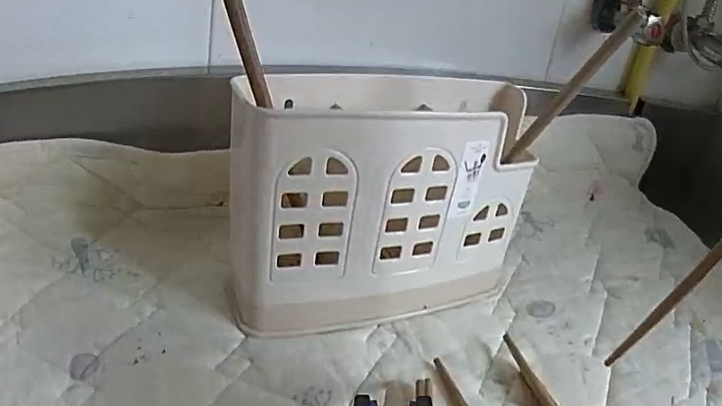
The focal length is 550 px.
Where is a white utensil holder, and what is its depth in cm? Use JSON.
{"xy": [382, 205], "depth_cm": 30.8}
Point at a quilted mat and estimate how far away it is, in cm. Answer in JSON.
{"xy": [50, 375], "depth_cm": 26.5}
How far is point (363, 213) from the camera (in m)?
0.31
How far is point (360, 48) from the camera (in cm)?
44.4
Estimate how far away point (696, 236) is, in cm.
55.9
